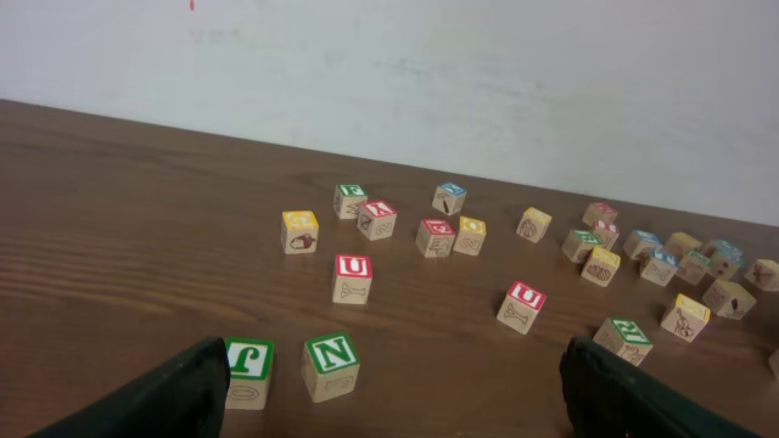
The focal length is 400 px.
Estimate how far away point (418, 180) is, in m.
0.587
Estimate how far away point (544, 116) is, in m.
0.609
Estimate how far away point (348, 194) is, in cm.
44.7
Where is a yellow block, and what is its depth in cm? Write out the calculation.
Position in the image: (298, 219)
Edges: (284, 219), (315, 219)
Size in pixels = 315 - 284 = 31 px
Physical size: about 3.0 cm
Depth = focal length * physical size / size in pixels = 400 * 3.0 / 31 = 38.7 cm
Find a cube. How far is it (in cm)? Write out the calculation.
Position in the image: (523, 302)
Edges: (511, 326), (530, 288)
Size in pixels = sqrt((530 - 511)^2 + (326 - 288)^2) = 42 px
Physical size: about 3.9 cm
Depth = focal length * physical size / size in pixels = 400 * 3.9 / 42 = 37.1 cm
